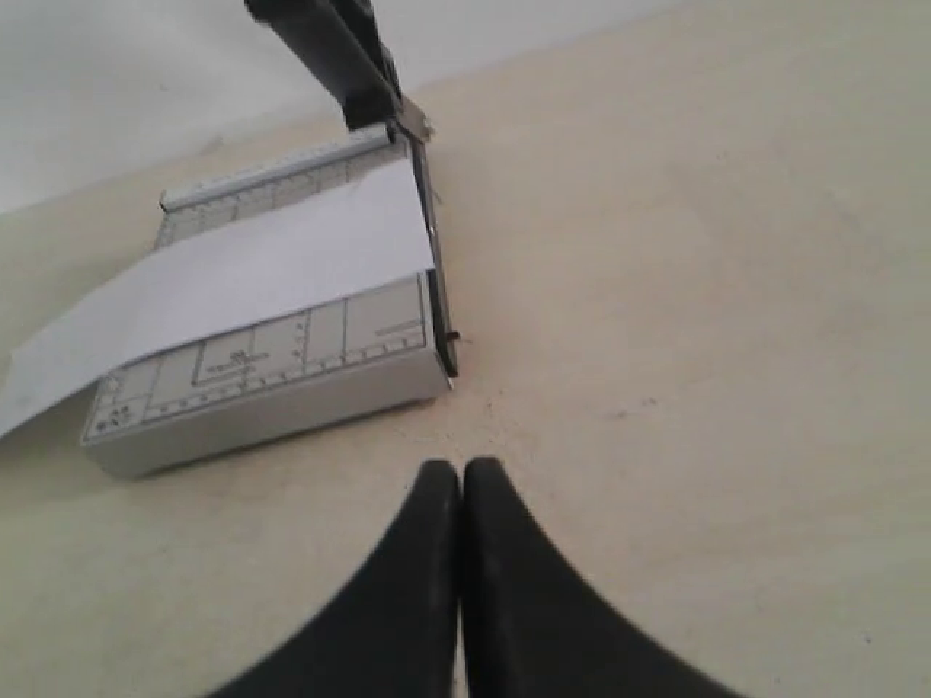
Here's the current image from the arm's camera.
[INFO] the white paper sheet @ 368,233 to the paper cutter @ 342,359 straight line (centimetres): 9.8
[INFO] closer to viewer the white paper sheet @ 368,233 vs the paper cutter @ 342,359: paper cutter
